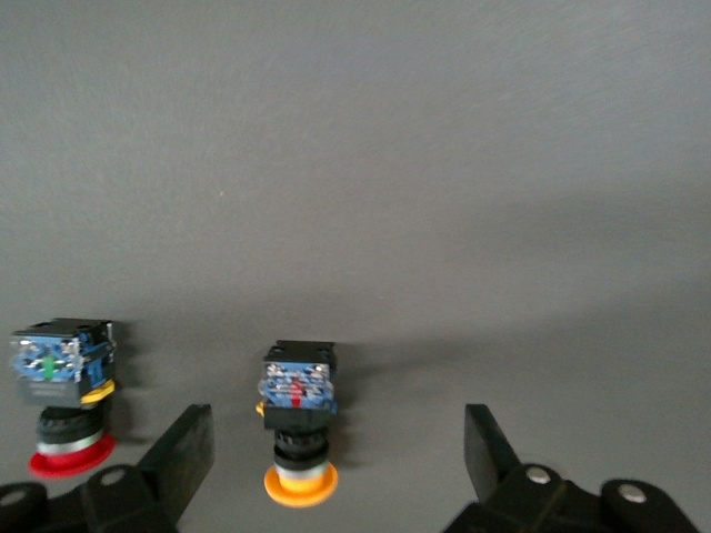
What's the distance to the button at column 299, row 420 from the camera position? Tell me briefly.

Around 21.7 cm.

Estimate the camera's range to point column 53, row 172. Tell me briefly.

Maybe 22.5 cm.

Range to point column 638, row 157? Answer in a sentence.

It's about 20.8 cm away.

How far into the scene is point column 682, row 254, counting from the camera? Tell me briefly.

Somewhere near 21.7 cm.

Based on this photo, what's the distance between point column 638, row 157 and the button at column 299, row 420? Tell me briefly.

About 21.2 cm.

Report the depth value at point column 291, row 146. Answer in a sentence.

That's 21.6 cm.

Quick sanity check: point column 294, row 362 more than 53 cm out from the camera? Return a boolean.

false

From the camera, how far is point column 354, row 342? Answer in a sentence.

It's about 23.7 cm away.

